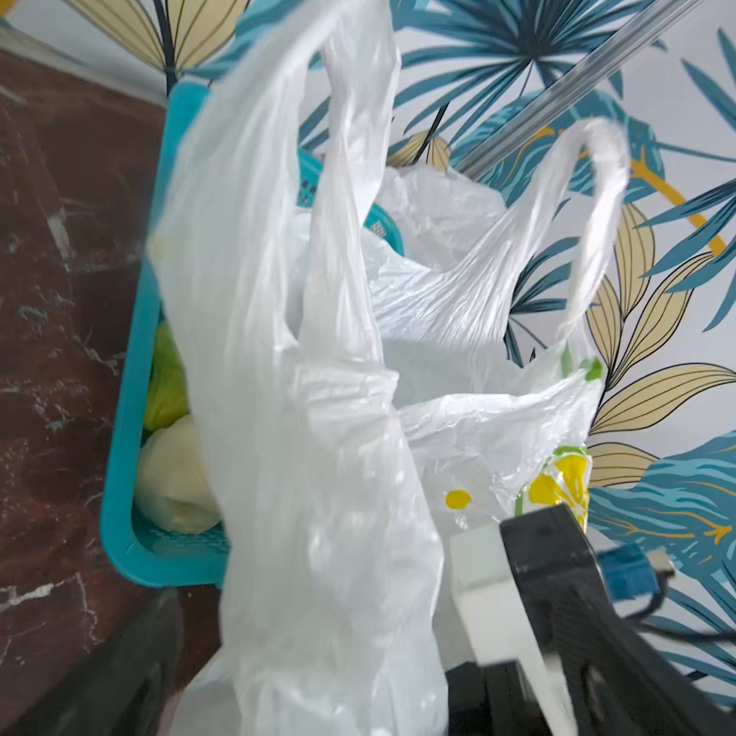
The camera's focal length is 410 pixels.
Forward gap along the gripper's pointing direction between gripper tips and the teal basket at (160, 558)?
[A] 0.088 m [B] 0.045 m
A
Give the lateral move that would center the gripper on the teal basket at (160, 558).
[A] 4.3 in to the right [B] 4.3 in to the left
B
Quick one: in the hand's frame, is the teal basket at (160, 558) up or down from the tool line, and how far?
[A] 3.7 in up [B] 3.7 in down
B
